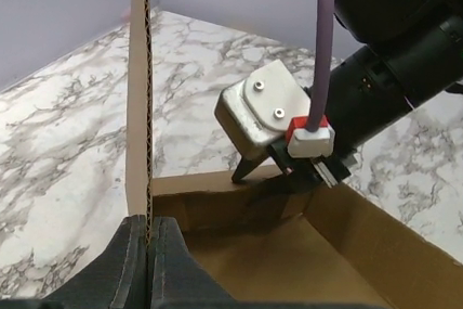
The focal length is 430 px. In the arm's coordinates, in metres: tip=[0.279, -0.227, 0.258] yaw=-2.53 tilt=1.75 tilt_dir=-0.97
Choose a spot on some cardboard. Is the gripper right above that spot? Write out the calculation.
Cardboard: pixel (325, 245)
Going straight down, the gripper lands: below the image
Offset right in the image: about 0.155 m
Offset up in the image: about 0.174 m
Image right, in the arm's axes = (cos(yaw), sin(yaw)) = (cos(-2.53), sin(-2.53)) = (-0.819, -0.574)
Image up, in the arm's axes = (-sin(yaw), cos(yaw)) = (0.574, -0.819)
Move = offset right * image right + offset up * image up = 0.155 * (-0.819, -0.574) + 0.174 * (0.574, -0.819) = (-0.027, -0.231) m
Goal = tip + move = (0.279, -0.227) + (-0.027, -0.231) = (0.252, -0.458) m
Distance to move = sqrt((-0.027)^2 + (-0.231)^2) = 0.233 m
Lined up (within 0.02 m)? 0.233 >= 0.02, so no
